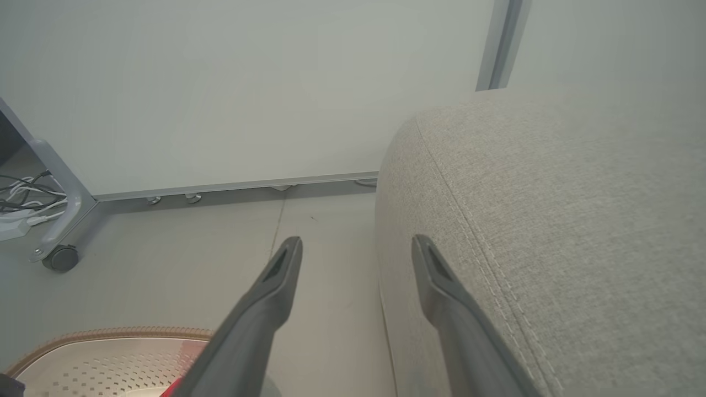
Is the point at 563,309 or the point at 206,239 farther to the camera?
the point at 206,239

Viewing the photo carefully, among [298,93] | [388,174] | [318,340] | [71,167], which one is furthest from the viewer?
[71,167]

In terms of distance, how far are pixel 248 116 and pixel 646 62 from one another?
0.863 metres

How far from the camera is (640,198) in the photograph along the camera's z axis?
0.462 ft

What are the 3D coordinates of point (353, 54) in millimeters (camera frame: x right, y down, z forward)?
(0, -315, 507)

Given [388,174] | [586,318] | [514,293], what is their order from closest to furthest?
1. [586,318]
2. [514,293]
3. [388,174]

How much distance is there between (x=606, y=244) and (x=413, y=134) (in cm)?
20.3

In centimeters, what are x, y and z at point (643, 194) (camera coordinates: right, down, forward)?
(16.0, -1.5, 14.2)

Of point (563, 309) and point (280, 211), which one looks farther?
point (280, 211)

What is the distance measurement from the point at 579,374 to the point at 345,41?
0.560 metres

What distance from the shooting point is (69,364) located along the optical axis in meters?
0.327

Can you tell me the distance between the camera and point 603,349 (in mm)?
103

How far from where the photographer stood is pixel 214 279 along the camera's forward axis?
562 mm

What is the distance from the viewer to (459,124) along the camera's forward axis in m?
0.252

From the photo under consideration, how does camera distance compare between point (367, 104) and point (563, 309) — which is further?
point (367, 104)

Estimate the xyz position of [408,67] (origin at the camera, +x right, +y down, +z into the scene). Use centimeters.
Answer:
(10.8, -30.5, 53.1)

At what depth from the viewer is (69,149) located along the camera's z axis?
0.579m

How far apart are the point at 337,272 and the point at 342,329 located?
0.401 ft

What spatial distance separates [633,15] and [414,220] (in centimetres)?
68.4

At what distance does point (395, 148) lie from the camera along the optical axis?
12.33 inches

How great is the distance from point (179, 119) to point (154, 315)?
1.300ft

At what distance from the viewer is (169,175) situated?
64.8 centimetres

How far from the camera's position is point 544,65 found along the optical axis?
1.792 feet
